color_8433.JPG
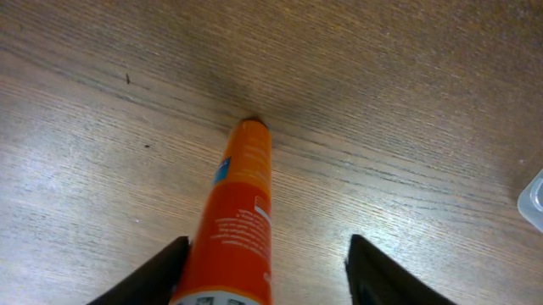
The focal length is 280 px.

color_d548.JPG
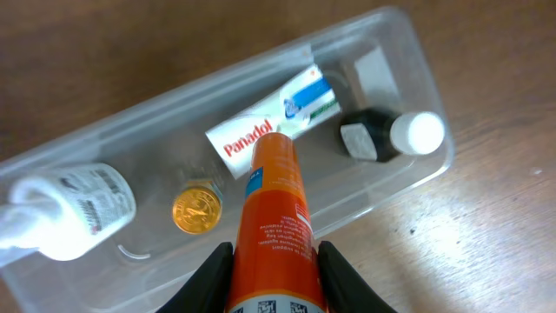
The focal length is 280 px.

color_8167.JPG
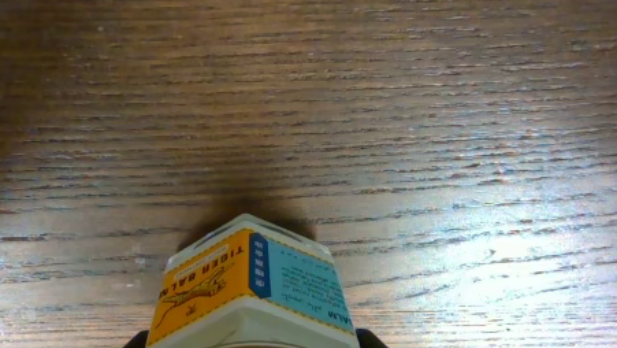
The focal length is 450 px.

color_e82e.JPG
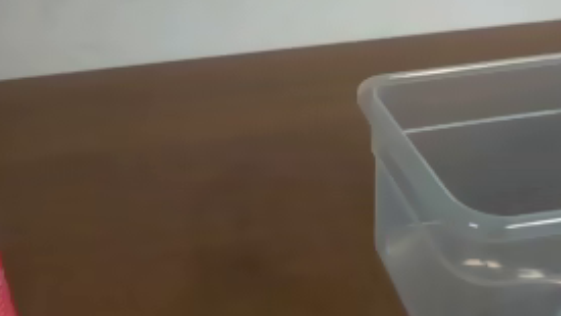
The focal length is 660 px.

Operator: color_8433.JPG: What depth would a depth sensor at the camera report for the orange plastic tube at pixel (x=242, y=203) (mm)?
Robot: approximately 94 mm
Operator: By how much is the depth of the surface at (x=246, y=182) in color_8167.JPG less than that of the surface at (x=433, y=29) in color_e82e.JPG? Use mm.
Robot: 560 mm
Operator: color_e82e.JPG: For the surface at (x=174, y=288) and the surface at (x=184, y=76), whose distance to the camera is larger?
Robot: the surface at (x=184, y=76)
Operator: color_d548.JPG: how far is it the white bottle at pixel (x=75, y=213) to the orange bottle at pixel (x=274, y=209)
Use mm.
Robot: approximately 162 mm
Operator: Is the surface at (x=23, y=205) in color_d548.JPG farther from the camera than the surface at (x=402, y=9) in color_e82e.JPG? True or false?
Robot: false
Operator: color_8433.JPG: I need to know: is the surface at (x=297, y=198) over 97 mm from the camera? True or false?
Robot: true
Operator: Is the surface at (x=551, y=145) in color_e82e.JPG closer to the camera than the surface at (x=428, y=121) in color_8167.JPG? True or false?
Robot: false
